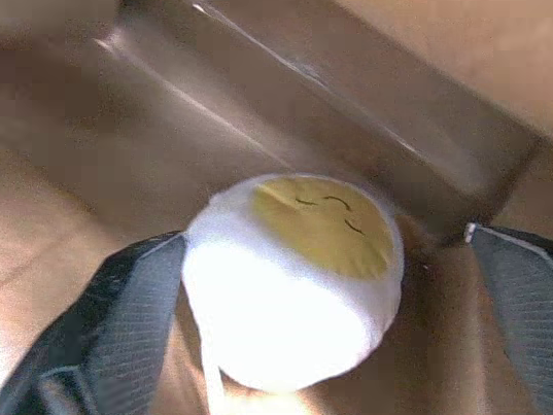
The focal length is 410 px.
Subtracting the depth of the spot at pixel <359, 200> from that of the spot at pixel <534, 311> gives -50 mm.
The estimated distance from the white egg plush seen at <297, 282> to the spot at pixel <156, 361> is 35 mm.
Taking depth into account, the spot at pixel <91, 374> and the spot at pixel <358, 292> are 61 mm apart.
